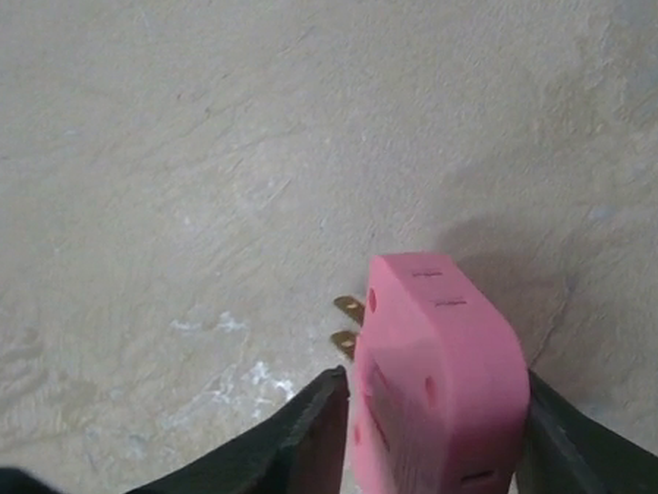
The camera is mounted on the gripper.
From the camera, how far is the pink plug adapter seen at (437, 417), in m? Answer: about 0.113 meters
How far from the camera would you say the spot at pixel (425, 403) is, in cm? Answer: about 11.7 centimeters
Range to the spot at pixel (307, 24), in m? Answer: about 0.184 meters
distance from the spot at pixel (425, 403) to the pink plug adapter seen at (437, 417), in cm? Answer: about 0.5 centimeters
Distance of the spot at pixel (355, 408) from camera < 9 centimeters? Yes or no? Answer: no
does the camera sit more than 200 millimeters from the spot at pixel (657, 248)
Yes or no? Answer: no
